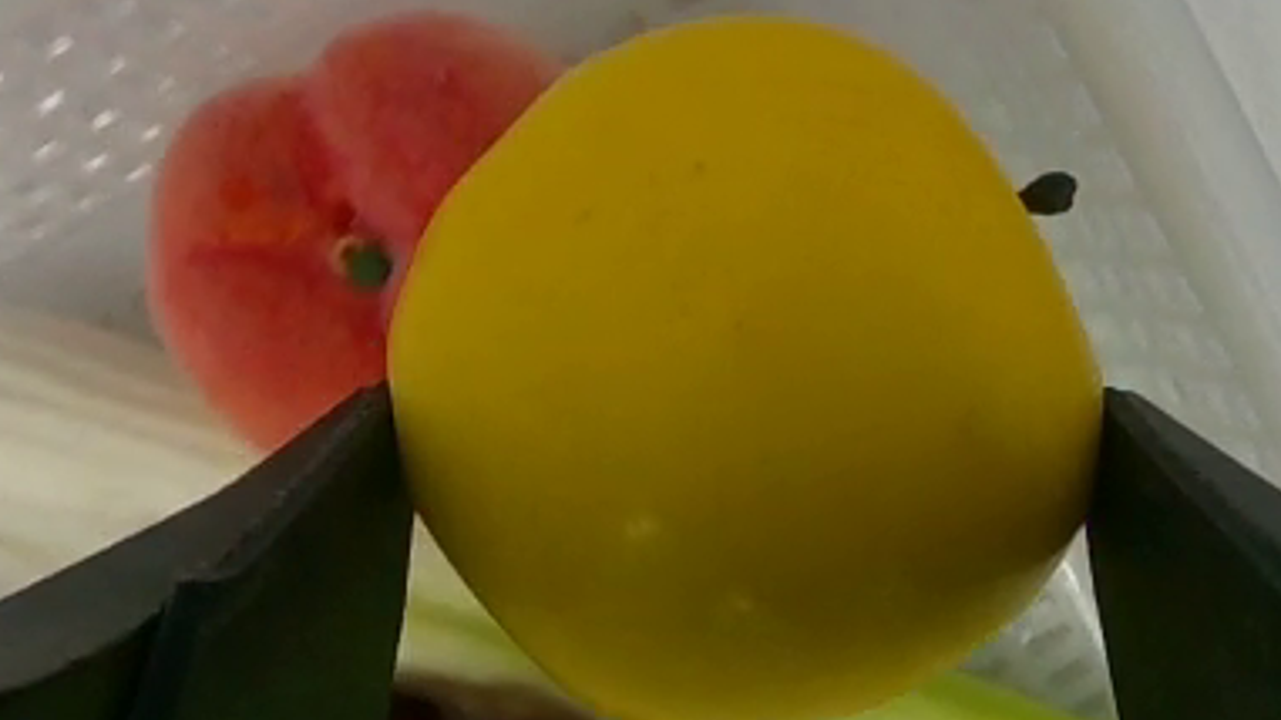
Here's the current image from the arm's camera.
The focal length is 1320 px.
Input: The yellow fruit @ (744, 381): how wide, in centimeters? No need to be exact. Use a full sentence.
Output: The real width of the yellow fruit @ (744, 381) is roughly 7 cm.
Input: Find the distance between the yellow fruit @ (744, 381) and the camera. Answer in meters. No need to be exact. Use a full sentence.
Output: Looking through the camera, the yellow fruit @ (744, 381) is about 0.12 m away.
